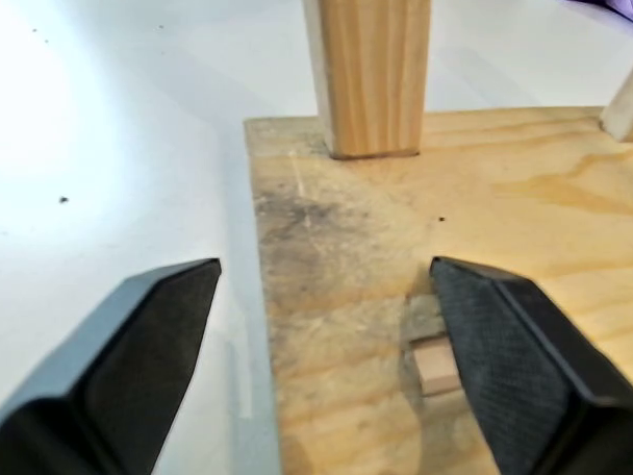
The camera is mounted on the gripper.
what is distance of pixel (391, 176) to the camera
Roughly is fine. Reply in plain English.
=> Along the camera's viewing axis, pixel (391, 176) is 5 inches out.
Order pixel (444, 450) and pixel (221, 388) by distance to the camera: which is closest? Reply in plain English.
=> Looking at pixel (444, 450) and pixel (221, 388), the camera sits closer to pixel (444, 450).
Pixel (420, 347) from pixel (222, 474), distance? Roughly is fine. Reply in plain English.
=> Measured point to point, pixel (420, 347) and pixel (222, 474) are 3 inches apart.
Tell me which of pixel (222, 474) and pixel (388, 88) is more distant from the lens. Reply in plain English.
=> Between pixel (222, 474) and pixel (388, 88), the more distant from the lens is pixel (388, 88).
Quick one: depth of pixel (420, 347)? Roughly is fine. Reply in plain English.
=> The scene depth at pixel (420, 347) is 4 inches.
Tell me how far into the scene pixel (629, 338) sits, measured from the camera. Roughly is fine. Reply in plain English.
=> Seen from the camera, pixel (629, 338) lies at a depth of 4 inches.
